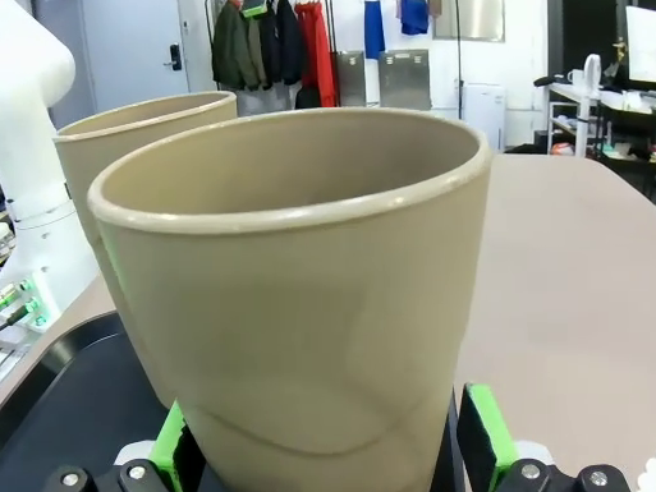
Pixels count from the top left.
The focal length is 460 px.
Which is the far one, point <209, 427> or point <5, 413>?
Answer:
Point <5, 413>.
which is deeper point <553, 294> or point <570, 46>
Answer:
Point <570, 46>.
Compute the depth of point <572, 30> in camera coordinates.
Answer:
~10.9 ft.
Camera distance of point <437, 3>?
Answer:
~10.6 ft.
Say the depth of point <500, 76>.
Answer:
~11.5 ft.
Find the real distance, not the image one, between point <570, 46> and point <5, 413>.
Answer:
~14.2 ft.
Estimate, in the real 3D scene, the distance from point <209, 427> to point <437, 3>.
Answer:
~12.6 ft.
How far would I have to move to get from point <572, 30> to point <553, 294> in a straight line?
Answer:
~13.4 ft.
